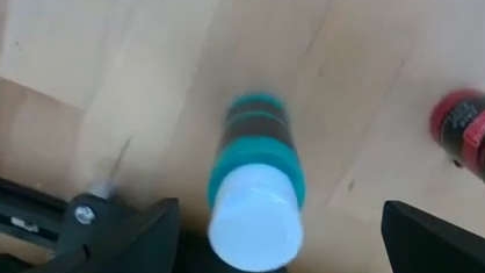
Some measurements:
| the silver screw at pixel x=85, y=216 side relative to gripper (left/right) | left |
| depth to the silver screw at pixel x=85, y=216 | 191 mm |
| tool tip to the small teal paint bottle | 12 mm |
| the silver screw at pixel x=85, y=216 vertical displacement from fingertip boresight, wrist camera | down by 42 mm |
